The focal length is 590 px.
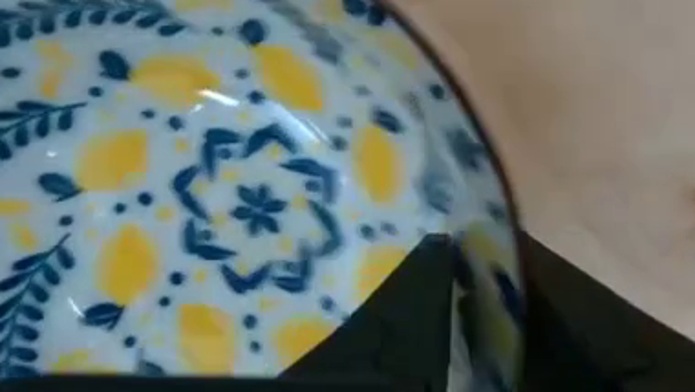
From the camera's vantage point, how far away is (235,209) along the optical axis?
13.5 cm

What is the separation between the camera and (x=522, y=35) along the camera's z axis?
0.132m

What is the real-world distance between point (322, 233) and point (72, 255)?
0.191 feet

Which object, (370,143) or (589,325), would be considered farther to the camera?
(370,143)

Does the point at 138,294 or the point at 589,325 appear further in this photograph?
the point at 138,294

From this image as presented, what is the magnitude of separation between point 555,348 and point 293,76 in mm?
74

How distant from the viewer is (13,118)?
0.428ft

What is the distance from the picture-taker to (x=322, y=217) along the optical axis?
0.426ft

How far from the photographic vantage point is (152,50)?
12.2 cm

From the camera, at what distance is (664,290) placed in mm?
141

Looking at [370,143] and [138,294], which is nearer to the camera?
[370,143]

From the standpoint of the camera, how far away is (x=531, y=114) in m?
0.137

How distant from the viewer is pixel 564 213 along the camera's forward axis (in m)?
0.142

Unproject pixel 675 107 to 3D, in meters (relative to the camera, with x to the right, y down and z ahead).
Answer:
(0.077, -0.021, 0.128)

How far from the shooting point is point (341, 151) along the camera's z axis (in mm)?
124

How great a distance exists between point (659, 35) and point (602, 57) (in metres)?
0.013

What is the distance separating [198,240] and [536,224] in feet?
0.267

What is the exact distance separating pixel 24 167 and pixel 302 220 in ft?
0.203

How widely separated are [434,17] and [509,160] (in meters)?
0.039

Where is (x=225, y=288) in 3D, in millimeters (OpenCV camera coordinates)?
(-27, 21, 139)

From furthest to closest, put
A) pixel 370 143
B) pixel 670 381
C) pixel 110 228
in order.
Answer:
pixel 110 228
pixel 370 143
pixel 670 381

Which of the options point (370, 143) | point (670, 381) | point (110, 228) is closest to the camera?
point (670, 381)

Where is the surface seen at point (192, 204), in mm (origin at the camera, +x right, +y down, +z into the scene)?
(-34, 2, 136)
